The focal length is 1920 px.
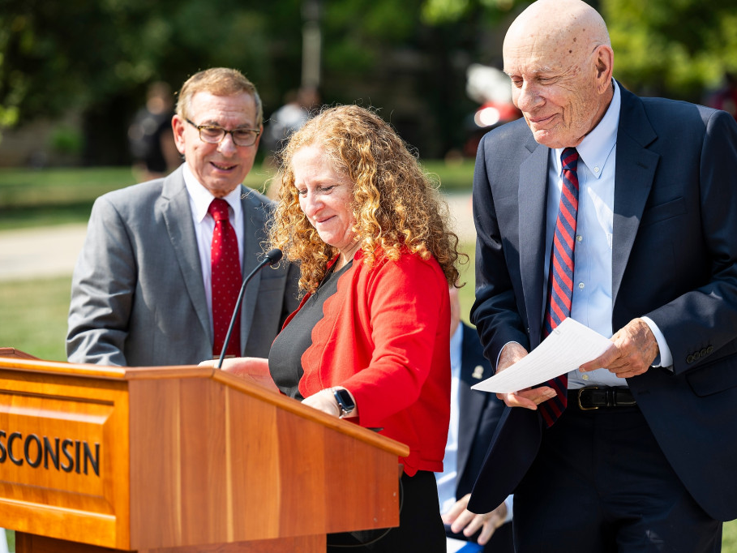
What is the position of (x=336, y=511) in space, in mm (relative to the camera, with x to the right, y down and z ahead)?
(-79, 571, 4664)

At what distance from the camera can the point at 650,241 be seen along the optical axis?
5678mm

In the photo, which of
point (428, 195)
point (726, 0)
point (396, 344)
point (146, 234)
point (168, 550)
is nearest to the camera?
point (168, 550)

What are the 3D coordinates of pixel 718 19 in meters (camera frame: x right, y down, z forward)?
(6.57, -4.81, 35.96)

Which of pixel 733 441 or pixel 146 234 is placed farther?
pixel 146 234

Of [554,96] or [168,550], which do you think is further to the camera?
[554,96]

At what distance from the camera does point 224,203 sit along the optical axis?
859 cm

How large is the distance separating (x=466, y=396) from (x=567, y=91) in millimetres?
2761

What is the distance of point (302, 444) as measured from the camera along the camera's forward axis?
453 centimetres

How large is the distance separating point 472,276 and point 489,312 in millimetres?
21508

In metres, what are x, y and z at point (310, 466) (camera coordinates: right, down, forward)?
(-0.14, 0.45, 4.56)

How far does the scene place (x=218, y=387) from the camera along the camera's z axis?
14.0ft

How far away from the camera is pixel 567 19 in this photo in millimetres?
5566

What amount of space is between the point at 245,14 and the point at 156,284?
72.3 meters

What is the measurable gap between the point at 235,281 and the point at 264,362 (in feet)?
5.51

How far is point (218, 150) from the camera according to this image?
834cm

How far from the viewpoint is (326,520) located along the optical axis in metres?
4.65

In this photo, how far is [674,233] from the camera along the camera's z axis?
5.64 m

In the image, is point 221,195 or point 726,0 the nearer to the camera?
point 221,195

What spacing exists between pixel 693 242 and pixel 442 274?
0.75 m

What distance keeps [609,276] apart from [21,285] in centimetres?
2281

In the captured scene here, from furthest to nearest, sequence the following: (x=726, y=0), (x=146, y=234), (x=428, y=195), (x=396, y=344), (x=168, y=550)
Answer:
1. (x=726, y=0)
2. (x=146, y=234)
3. (x=428, y=195)
4. (x=396, y=344)
5. (x=168, y=550)

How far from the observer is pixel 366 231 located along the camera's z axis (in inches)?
224
